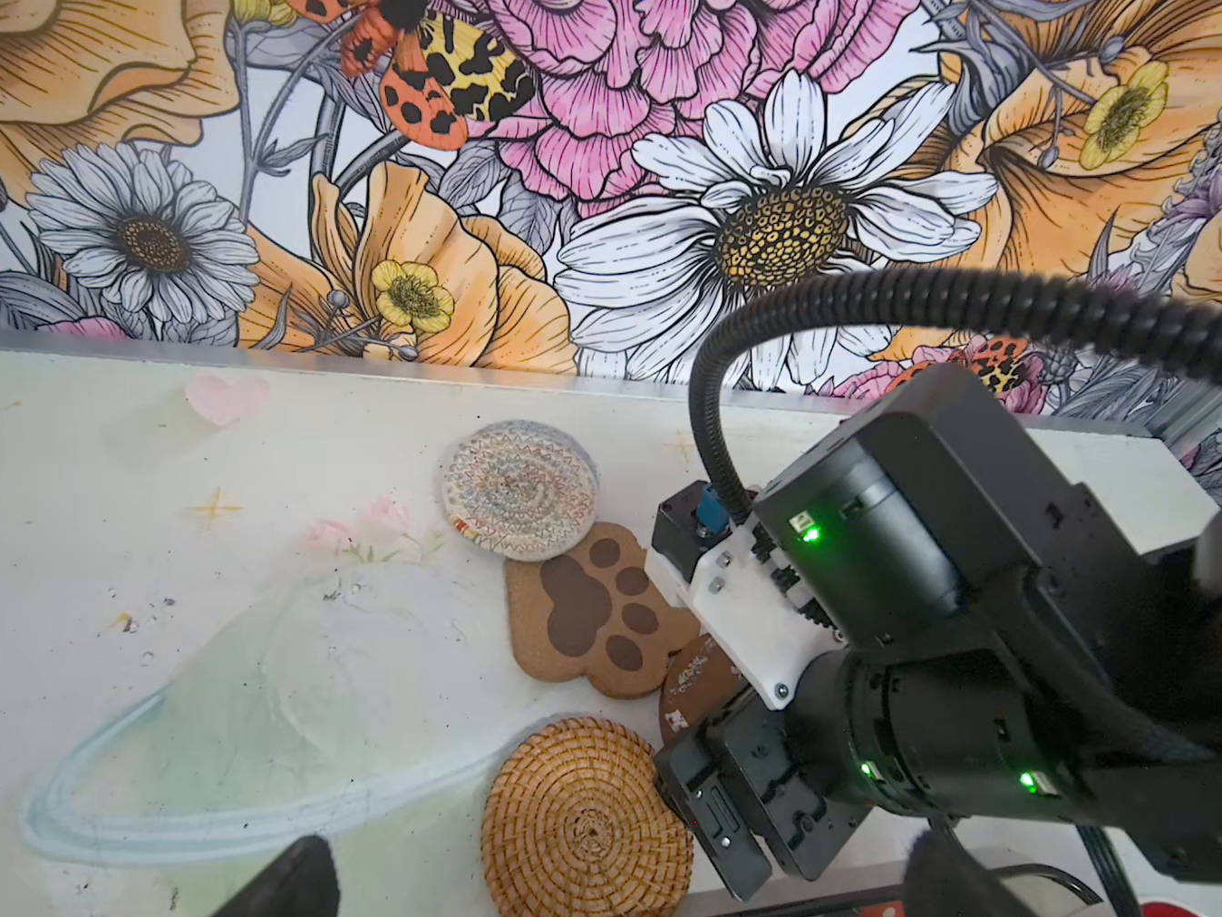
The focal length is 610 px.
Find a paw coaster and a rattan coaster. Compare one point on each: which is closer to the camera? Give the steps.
Paw coaster: pixel (595, 625), depth: about 37.9 cm
Rattan coaster: pixel (588, 852), depth: about 30.5 cm
Comparison: 30.5 < 37.9
Closer: rattan coaster
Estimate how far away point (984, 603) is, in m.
0.155
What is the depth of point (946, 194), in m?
0.474
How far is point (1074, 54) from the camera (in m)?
0.414
